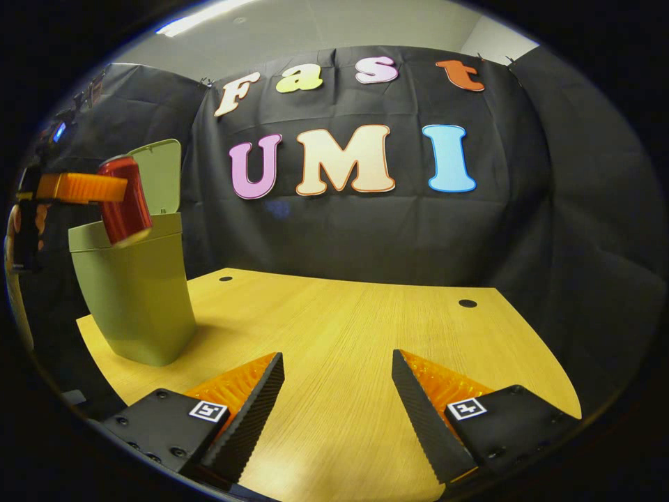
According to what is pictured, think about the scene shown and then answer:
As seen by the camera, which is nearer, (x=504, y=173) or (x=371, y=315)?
(x=371, y=315)

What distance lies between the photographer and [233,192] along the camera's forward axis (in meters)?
0.890

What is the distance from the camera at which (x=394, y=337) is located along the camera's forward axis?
14.55 inches

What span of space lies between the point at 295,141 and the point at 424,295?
749 millimetres

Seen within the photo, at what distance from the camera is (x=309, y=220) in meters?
0.789

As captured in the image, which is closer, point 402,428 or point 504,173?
point 402,428

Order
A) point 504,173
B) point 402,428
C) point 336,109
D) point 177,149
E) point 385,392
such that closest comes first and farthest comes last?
point 402,428, point 385,392, point 177,149, point 504,173, point 336,109

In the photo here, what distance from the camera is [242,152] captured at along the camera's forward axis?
852 millimetres

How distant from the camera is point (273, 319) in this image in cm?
44.6

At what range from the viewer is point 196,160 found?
910mm

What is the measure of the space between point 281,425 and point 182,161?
1259 millimetres

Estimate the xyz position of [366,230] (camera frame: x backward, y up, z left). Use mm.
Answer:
(-728, 77, -104)

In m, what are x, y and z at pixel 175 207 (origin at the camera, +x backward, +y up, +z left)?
(-0.350, 0.103, 0.300)

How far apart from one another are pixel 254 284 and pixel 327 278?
0.252 m

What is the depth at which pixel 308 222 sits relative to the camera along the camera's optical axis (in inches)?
31.17

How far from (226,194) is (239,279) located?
458mm

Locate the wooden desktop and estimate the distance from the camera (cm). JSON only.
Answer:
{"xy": [345, 320], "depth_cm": 44.6}

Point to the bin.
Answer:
[133,300]

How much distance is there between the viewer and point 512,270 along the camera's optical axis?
58.6cm
